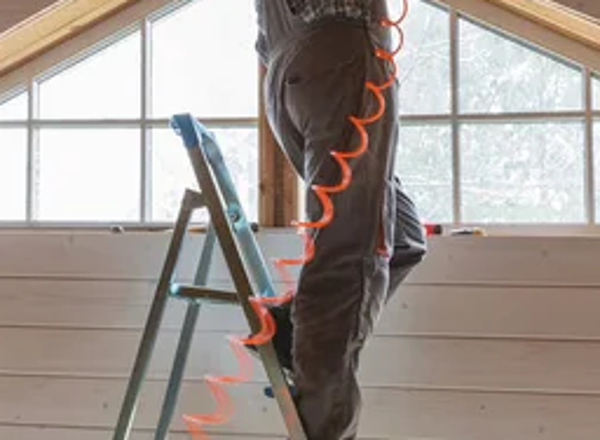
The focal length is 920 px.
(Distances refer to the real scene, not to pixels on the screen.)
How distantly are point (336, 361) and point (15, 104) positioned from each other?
1612mm

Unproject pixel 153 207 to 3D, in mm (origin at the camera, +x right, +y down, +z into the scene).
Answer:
(-420, -38, 2673)

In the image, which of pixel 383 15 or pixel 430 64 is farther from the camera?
pixel 430 64

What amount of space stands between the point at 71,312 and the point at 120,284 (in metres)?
0.17

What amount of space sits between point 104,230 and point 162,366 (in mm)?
422

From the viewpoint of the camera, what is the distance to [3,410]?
2.65 m

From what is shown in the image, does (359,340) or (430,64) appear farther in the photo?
(430,64)

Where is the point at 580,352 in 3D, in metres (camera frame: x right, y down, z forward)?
(0.71, 0.34, 2.33)

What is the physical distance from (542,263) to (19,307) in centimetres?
144

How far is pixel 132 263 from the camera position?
2553 millimetres

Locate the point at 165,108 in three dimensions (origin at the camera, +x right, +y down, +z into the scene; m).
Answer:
(-0.39, -0.32, 2.68)

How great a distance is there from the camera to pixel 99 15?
8.83 ft

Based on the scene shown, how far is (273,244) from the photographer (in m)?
2.49

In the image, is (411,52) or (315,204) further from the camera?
(411,52)

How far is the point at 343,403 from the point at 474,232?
0.98 m

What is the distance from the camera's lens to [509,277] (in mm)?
2357

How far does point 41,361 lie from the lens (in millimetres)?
2629

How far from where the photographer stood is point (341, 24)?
1577 millimetres

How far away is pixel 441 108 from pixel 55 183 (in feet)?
3.76

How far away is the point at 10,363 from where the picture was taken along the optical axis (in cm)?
265

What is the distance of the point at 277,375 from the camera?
1576mm
